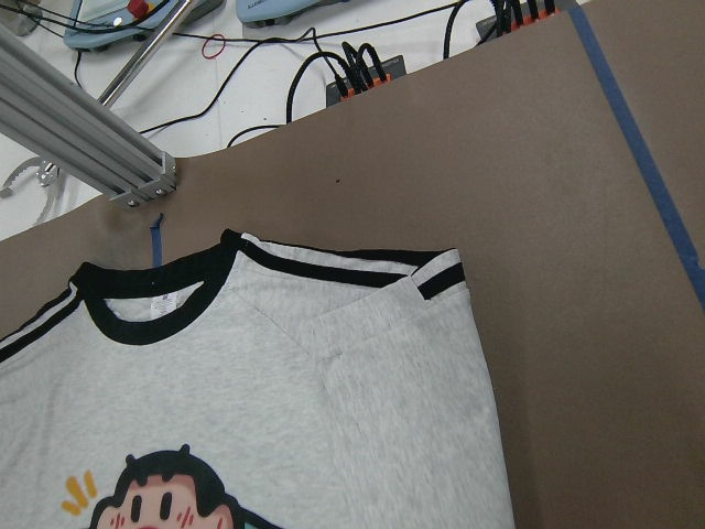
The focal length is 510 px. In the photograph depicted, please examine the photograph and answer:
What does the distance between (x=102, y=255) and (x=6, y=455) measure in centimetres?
19.7

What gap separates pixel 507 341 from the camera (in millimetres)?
333

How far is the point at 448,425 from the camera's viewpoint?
32.5 centimetres

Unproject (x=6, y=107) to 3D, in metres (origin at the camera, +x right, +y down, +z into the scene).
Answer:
(-0.247, -0.110, 0.360)

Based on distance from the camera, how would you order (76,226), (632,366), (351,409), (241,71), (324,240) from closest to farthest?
(632,366) < (351,409) < (324,240) < (76,226) < (241,71)

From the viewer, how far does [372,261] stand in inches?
15.15

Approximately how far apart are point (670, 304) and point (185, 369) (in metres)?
0.350

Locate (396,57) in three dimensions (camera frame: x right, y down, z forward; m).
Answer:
(0.047, -0.228, 0.567)

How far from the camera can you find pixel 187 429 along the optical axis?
39.5 centimetres

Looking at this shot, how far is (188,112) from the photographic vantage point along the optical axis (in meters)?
0.688

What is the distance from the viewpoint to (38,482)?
1.407 feet

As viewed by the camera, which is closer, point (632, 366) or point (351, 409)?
point (632, 366)

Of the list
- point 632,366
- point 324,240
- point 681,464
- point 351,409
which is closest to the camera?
point 681,464

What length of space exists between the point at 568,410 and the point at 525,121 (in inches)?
8.26

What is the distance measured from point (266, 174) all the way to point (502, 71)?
21.8 centimetres

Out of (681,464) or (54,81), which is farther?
(54,81)

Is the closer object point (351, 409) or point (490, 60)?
point (351, 409)

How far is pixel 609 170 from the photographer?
0.348 m

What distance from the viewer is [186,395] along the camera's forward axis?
1.330ft

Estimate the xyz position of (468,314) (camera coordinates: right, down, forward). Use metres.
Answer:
(0.074, 0.033, 0.329)

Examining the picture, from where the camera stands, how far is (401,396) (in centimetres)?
34.4

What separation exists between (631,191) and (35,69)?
1.361 feet
